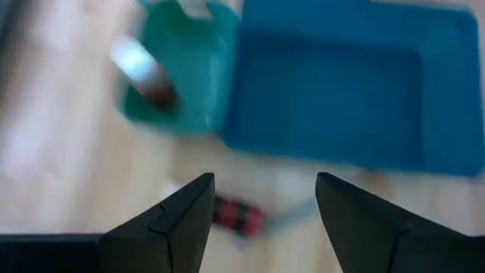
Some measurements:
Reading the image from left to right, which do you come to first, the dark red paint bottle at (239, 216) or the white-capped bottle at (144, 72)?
The white-capped bottle
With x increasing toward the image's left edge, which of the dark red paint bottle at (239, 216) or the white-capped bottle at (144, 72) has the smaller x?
The dark red paint bottle
